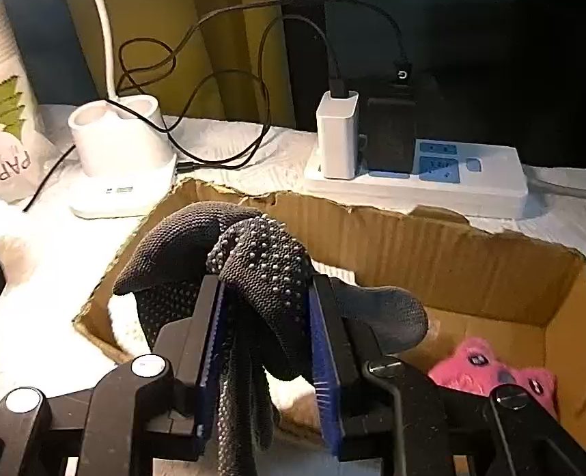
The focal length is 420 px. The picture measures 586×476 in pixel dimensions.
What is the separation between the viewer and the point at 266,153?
16.12 inches

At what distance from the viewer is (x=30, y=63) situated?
50.9cm

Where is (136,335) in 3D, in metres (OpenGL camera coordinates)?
(-0.082, -0.054, -0.211)

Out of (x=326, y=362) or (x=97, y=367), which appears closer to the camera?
(x=326, y=362)

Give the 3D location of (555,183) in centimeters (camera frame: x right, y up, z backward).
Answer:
(24.6, 4.2, -33.6)

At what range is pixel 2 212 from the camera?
143 mm

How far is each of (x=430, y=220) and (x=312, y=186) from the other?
0.136 metres

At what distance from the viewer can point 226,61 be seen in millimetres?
538

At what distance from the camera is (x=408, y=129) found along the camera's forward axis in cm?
30.0

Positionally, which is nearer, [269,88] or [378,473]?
[378,473]

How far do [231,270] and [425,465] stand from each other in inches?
3.03

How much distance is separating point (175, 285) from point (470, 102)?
2.561ft

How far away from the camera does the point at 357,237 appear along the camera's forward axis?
0.251 metres

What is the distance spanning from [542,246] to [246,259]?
17.5 centimetres

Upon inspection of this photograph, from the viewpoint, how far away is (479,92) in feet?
2.408

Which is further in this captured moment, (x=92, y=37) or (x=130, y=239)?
(x=92, y=37)

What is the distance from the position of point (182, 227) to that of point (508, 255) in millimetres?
180

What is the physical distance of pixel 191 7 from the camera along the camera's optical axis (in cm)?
45.5

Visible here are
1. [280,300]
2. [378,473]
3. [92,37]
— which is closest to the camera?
[280,300]

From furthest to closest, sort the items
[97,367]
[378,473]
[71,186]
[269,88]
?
[269,88] > [71,186] > [97,367] > [378,473]

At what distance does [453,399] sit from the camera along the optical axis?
7.7 cm

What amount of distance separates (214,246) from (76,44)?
1.754 feet

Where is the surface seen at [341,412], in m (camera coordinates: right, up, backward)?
(0.009, -0.033, -0.075)
